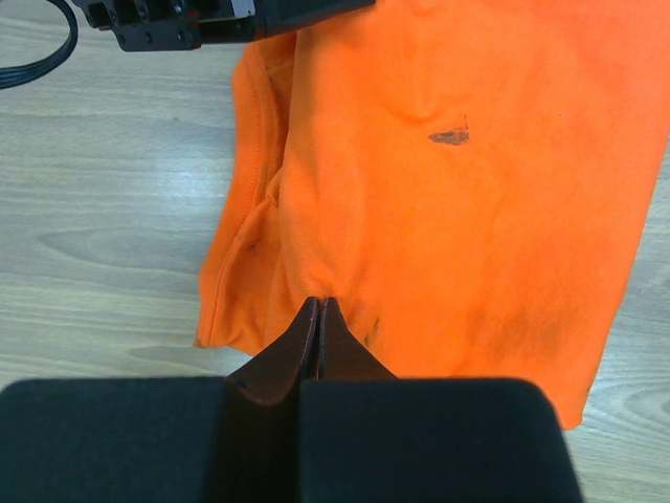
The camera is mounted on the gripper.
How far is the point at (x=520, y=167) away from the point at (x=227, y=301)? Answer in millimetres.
That's roughly 175 mm.
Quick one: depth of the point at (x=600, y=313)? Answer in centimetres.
It's 20.3 cm away.
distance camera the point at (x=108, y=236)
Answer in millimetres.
Maybe 259 mm.
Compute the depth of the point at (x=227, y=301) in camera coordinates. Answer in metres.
It's about 0.236 m away.
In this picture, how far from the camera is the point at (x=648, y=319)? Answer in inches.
That's 8.7 in.
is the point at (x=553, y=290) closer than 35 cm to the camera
Yes.
